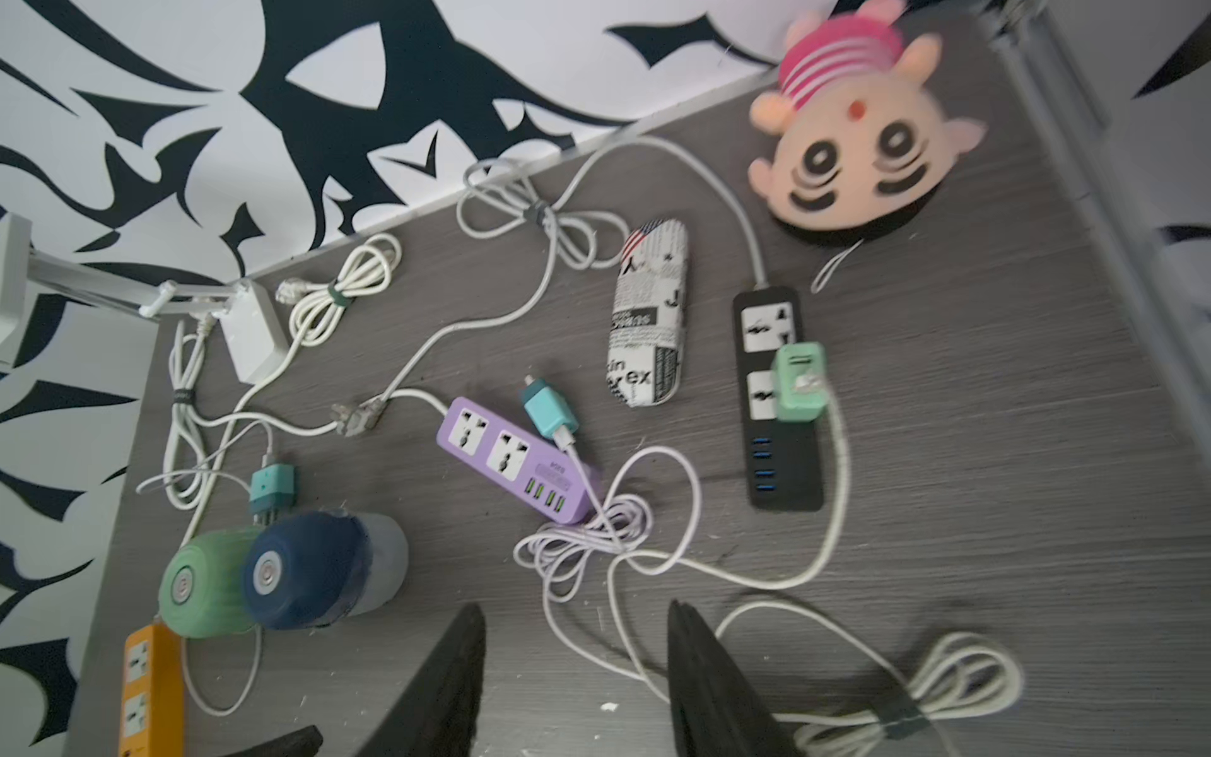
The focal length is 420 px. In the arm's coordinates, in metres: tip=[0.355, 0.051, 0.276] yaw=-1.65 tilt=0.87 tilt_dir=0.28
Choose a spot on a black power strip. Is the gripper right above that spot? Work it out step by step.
Black power strip: at (779, 448)
Where the gripper would land: (715, 566)
Offset right in the picture ≈ 0.053 m
Offset up in the picture ≈ 0.075 m
Picture right, in the arm's axes = (cos(yaw), sin(yaw)) = (cos(-1.65), sin(-1.65)) = (-0.079, -0.997)
Picture up, in the arm's axes = (-sin(yaw), cos(yaw)) = (0.997, -0.079)
Move = offset right × picture right + offset up × picture up = 0.053 × (-0.079, -0.997) + 0.075 × (0.997, -0.079) = (0.071, -0.059) m
Target = tip + move = (0.355, 0.051) + (0.071, -0.059) = (0.426, -0.008) m
Distance to move = √(0.071² + (-0.059)²) = 0.092 m
Lined up (within 0.02 m)? 0.092 ≥ 0.02, so no
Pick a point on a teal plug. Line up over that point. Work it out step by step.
Teal plug: at (544, 403)
Where the gripper would land: (715, 566)
Offset right in the picture ≈ -0.127 m
Offset up in the picture ≈ 0.120 m
Picture right, in the arm's axes = (cos(yaw), sin(yaw)) = (cos(-1.65), sin(-1.65)) = (-0.079, -0.997)
Picture up, in the arm's axes = (-sin(yaw), cos(yaw)) = (0.997, -0.079)
Move = offset right × picture right + offset up × picture up = -0.127 × (-0.079, -0.997) + 0.120 × (0.997, -0.079) = (0.130, 0.117) m
Target = tip + move = (0.355, 0.051) + (0.130, 0.117) = (0.485, 0.168) m
Distance to move = √(0.130² + 0.117²) = 0.175 m
Lined up before moving (within 0.02 m)? 0.175 ≥ 0.02, so no
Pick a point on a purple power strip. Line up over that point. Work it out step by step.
Purple power strip: at (523, 463)
Where the gripper would land: (715, 566)
Offset right in the picture ≈ -0.151 m
Offset up in the picture ≈ 0.074 m
Picture right, in the arm's axes = (cos(yaw), sin(yaw)) = (cos(-1.65), sin(-1.65)) = (-0.079, -0.997)
Picture up, in the arm's axes = (-sin(yaw), cos(yaw)) = (0.997, -0.079)
Move = offset right × picture right + offset up × picture up = -0.151 × (-0.079, -0.997) + 0.074 × (0.997, -0.079) = (0.086, 0.145) m
Target = tip + move = (0.355, 0.051) + (0.086, 0.145) = (0.441, 0.196) m
Distance to move = √(0.086² + 0.145²) = 0.169 m
Lined up before moving (within 0.02 m)? 0.169 ≥ 0.02, so no
